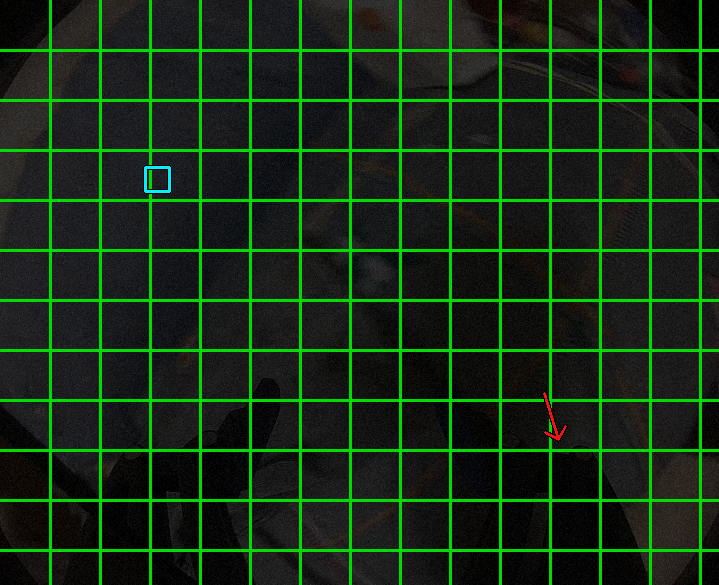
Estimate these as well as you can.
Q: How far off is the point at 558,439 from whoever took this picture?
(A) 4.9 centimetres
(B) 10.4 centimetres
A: (B)
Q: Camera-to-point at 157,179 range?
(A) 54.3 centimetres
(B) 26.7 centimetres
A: (B)
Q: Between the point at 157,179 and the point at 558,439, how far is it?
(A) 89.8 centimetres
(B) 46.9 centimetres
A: (B)
